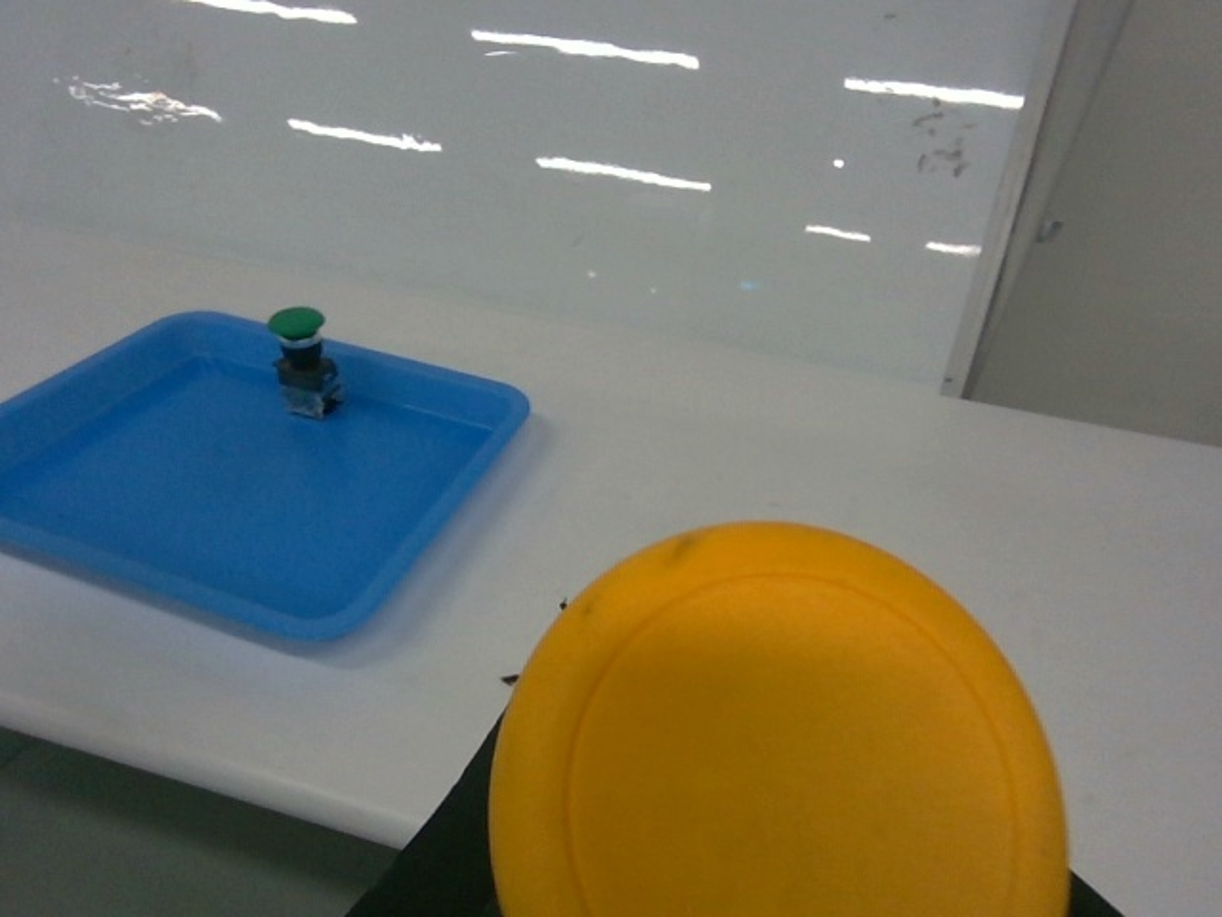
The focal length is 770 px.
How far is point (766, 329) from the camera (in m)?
0.707
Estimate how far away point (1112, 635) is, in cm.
47.8
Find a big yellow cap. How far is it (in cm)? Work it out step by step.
Location: (774, 734)
Edges: (505, 719), (1037, 719)
Size in pixels = 1037 - 505 = 532 px
Real size: about 5.0 cm
Depth = focal length * real size / size in pixels = 770 * 5.0 / 532 = 7.2 cm
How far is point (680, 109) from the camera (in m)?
0.659
